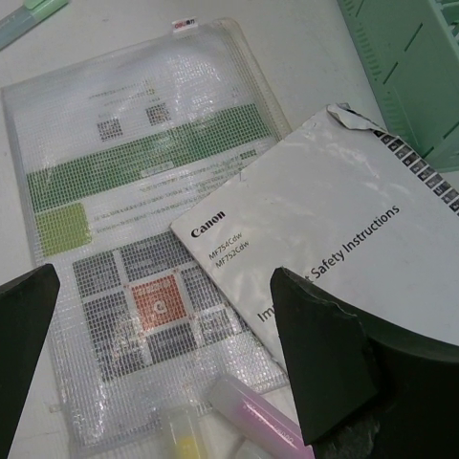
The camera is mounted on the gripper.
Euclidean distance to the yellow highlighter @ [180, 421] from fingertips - 14.3 centimetres
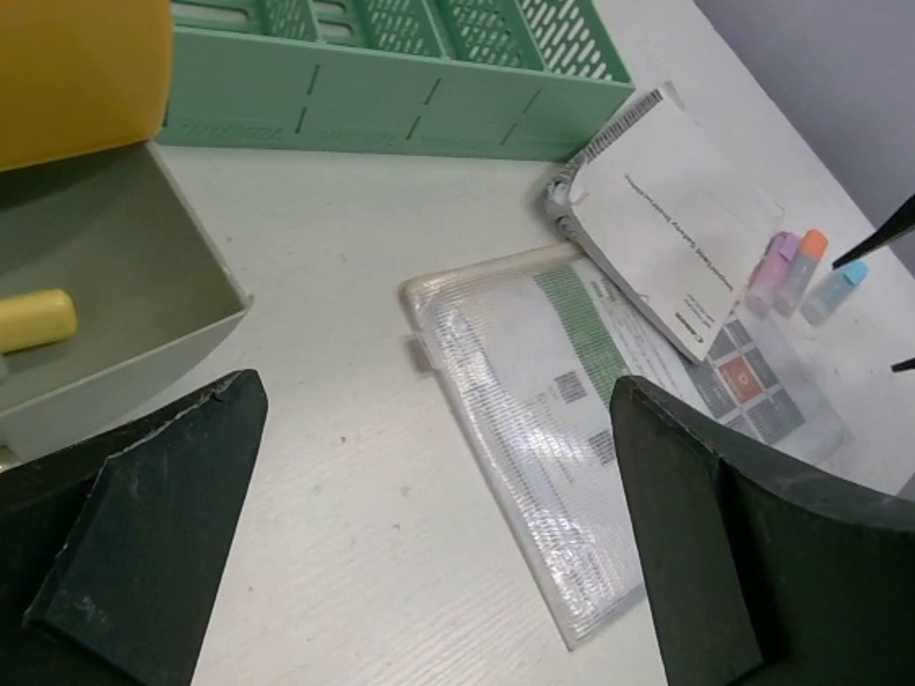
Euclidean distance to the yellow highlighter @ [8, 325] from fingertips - 22.6 centimetres
